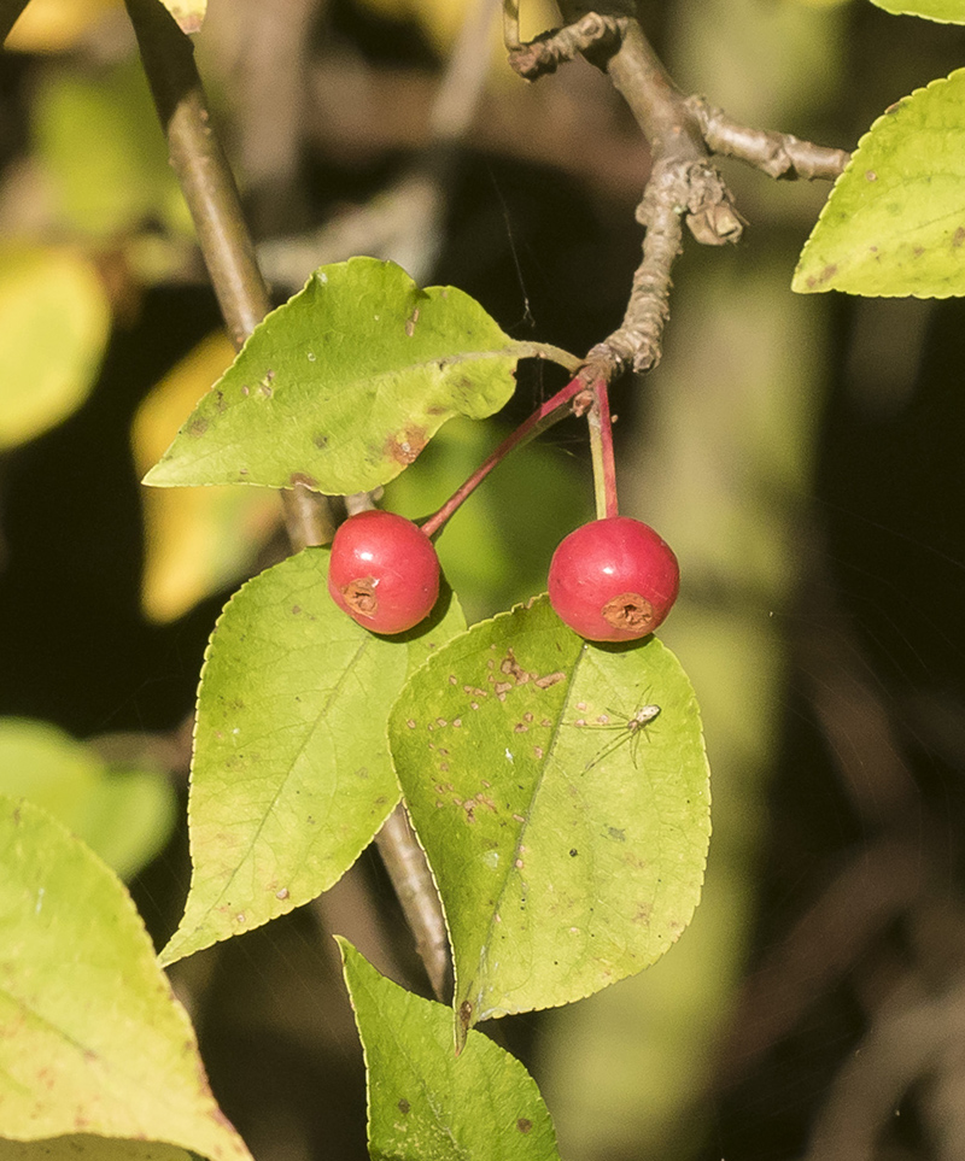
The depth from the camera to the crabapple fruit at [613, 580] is 11.0 cm.
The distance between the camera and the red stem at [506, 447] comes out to 11.9 cm.
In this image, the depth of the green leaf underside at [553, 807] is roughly 11.4 cm.
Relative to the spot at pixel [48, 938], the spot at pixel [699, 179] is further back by 3.5 cm.
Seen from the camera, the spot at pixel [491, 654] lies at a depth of 11.4 cm.
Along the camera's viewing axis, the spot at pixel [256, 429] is 10.6 cm out.
